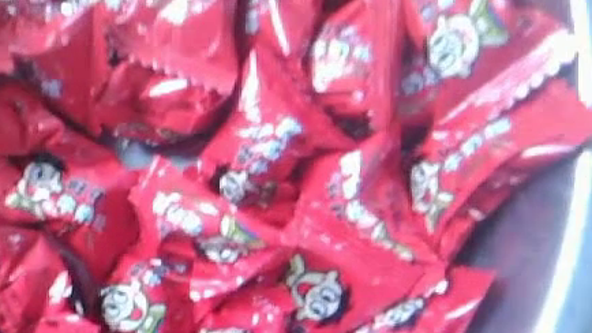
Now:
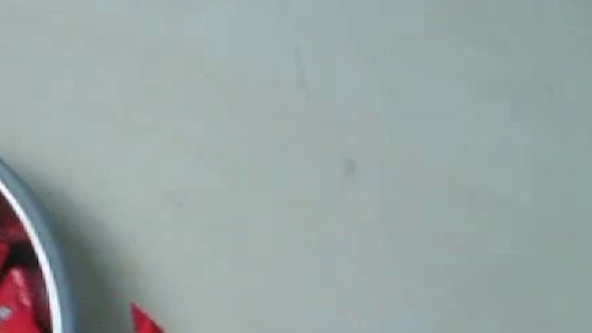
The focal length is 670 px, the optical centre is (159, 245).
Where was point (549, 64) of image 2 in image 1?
out of view
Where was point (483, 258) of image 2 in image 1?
out of view
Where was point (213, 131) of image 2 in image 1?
out of view
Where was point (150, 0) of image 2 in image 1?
out of view
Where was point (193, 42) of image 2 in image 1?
out of view
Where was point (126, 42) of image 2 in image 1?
out of view
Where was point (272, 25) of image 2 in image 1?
out of view
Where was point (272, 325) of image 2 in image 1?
out of view
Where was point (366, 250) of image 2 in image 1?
out of view
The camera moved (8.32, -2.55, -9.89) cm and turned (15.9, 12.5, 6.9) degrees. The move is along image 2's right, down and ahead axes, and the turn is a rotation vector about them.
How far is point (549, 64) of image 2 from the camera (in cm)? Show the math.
Same point in image 1: out of view, so can't triangulate
Estimated depth ≈ 34.7 cm
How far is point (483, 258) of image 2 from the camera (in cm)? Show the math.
Same point in image 1: out of view, so can't triangulate
Estimated depth ≈ 30.7 cm
